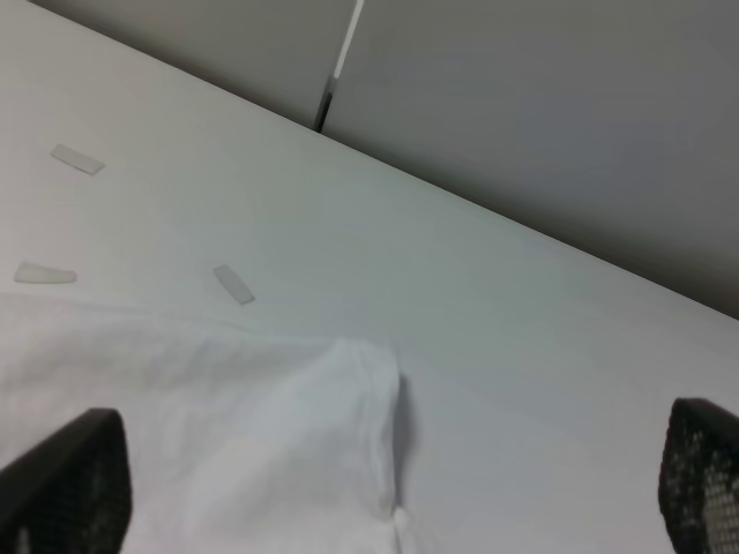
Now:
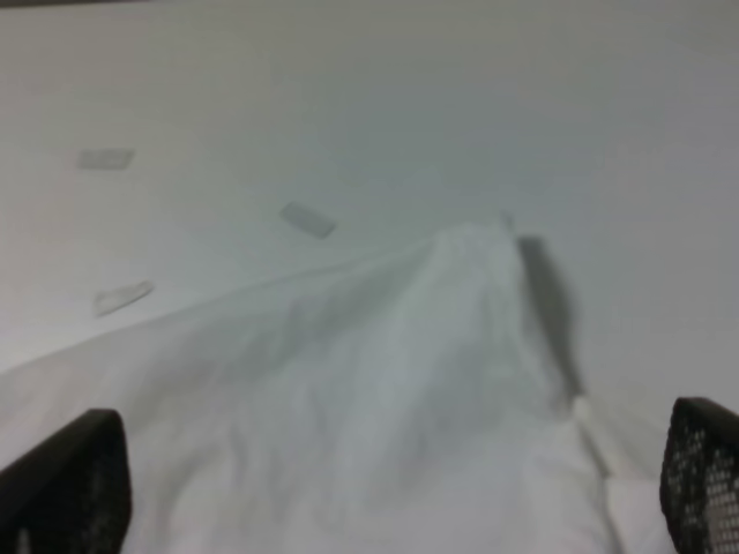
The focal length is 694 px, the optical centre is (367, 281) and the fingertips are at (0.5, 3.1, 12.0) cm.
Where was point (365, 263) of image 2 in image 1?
[269, 337]
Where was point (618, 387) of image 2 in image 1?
[432, 513]
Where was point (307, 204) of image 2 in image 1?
[237, 273]
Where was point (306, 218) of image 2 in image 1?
[232, 283]
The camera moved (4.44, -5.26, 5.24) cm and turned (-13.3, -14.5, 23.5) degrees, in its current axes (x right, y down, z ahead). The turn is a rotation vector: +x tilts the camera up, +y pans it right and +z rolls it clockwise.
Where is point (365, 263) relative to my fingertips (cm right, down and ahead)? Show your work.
In image 1: (269, 337)
Lens distortion: small
With the camera's turn undone = (269, 337) rotated by (13.3, 14.5, -23.5) degrees = (439, 177)
Shift in y = 177 - 263 = -86 px
Pixels from centre = 177 - 281 = -104 px
Depth = (focal length * move down - pixels from centre * move ahead) / shift = (694 * (-5.26) - (-104) * 5.24) / (-86) = (-3650.44 - (-544.96)) / (-86) = -3105.48 / (-86) = 36.1 cm
Right of the camera = (x - centre x) * depth / focal length = (365 - 367) * 36.1 / 694 = -0.1 cm
Down from the camera = (y - centre y) * depth / focal length = (263 - 281) * 36.1 / 694 = -0.9 cm
From the fingertips = (right, down, depth) - fingertips = (-0.1, -0.9, 36.1) - (0.5, 3.1, 12.0) = (-0.6, -4.0, 24.1) cm
Between the fingers? no
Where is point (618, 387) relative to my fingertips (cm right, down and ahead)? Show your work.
In image 1: (432, 513)
Lens distortion: small
With the camera's turn undone = (432, 513) rotated by (13.3, 14.5, -23.5) degrees = (665, 275)
Shift in y = 275 - 387 = -112 px
Pixels from centre = 275 - 281 = -6 px
Depth = (focal length * move down - pixels from centre * move ahead) / shift = (694 * (-5.26) - (-6) * 5.24) / (-112) = (-3650.44 - (-31.44)) / (-112) = -3619 / (-112) = 32.3 cm
Right of the camera = (x - centre x) * depth / focal length = (618 - 367) * 32.3 / 694 = 11.7 cm
Down from the camera = (y - centre y) * depth / focal length = (387 - 281) * 32.3 / 694 = 4.9 cm
From the fingertips = (right, down, depth) - fingertips = (11.7, 4.9, 32.3) - (0.5, 3.1, 12.0) = (11.2, 1.8, 20.3) cm
Between the fingers? no
